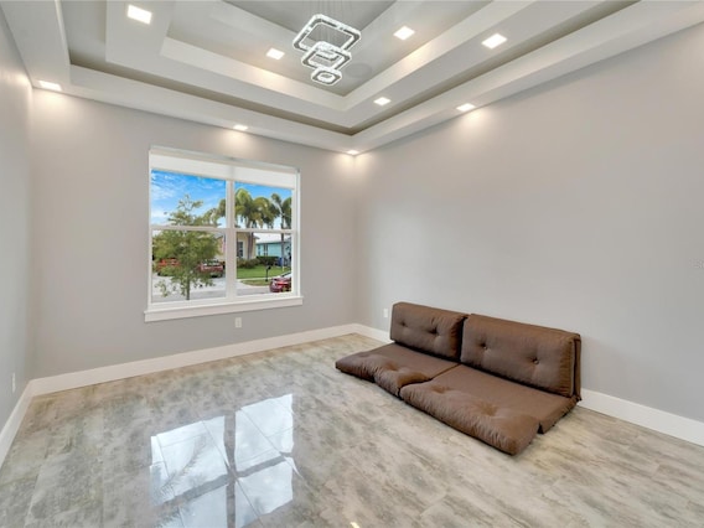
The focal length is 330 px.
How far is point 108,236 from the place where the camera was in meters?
3.31

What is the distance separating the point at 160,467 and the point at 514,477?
84.3 inches

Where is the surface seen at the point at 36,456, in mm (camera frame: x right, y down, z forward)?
(-2039, 1245, 2077)

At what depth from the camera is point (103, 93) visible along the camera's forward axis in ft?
10.0

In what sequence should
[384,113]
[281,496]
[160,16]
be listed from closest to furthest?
1. [281,496]
2. [160,16]
3. [384,113]

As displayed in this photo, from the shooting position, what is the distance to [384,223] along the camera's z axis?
482 centimetres

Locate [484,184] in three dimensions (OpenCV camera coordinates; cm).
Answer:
(142, -86, 362)

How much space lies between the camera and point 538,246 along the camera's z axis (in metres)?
3.20

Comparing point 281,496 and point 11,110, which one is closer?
point 281,496

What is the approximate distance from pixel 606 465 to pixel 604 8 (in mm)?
3121

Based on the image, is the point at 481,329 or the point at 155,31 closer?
the point at 155,31

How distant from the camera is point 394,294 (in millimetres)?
4681

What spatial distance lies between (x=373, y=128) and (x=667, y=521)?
4416 mm

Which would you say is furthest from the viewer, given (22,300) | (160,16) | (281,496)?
(22,300)

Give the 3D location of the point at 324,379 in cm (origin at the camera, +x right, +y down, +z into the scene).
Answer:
(-29, 120, 343)

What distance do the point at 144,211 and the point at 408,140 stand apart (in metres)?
3.31

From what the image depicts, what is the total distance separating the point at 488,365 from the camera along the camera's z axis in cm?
323

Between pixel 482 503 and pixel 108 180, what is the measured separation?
13.5ft

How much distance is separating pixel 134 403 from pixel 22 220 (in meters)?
1.77

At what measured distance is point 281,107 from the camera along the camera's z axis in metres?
3.74

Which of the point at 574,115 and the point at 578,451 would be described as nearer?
the point at 578,451

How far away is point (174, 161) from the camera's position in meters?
3.80

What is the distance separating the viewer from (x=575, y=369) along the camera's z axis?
285 centimetres
